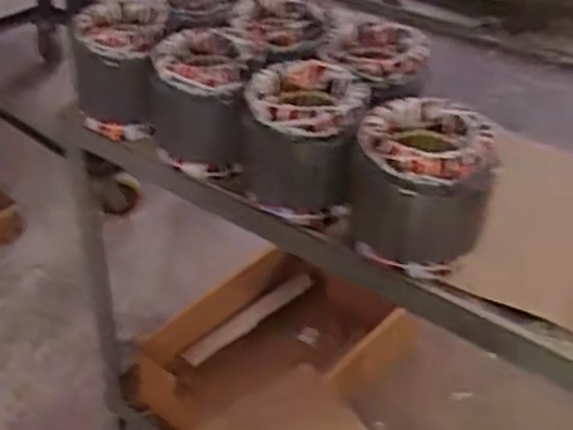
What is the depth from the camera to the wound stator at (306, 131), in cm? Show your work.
Edges: (308, 59), (308, 225)
True size parallel to the image plane ≈ 20.3 cm
Size in the image = 225 - 59 = 166 px
Focal length ≈ 770 px
Depth = focal length * true size / size in the image = 770 * 20.3 / 166 = 94.2 cm
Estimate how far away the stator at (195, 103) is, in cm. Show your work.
Edges: (214, 27), (194, 177)
True size parallel to the image plane ≈ 19.9 cm
Size in the image = sqrt((214 - 194)^2 + (177 - 27)^2) = 151 px
Depth = focal length * true size / size in the image = 770 * 19.9 / 151 = 101.5 cm
